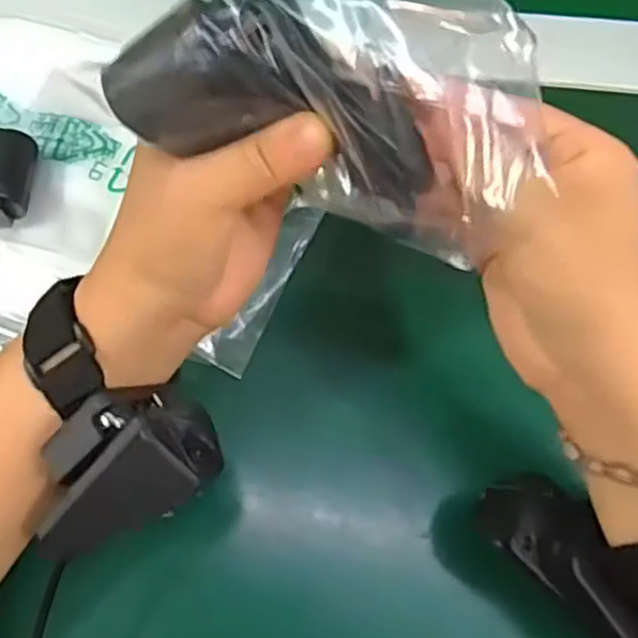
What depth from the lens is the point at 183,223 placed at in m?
0.246

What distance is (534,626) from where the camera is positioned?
14.11 inches

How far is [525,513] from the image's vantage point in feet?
1.006

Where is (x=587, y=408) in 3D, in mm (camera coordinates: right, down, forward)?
(82, 24, 263)

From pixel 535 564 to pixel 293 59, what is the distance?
20.0 cm

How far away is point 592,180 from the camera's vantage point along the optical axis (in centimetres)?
25.2

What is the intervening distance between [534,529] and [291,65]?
0.624 feet

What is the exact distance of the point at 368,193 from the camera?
0.808ft

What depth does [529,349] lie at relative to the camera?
0.888ft

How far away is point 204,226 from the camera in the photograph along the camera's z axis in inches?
9.79

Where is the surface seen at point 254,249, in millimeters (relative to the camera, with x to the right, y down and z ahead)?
(-26, -28, 285)

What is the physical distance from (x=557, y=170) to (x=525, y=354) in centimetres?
6.3

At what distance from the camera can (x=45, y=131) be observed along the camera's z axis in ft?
1.265

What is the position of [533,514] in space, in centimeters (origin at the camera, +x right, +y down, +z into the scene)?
(7.4, 6.5, 30.6)

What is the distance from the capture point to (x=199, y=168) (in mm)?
238
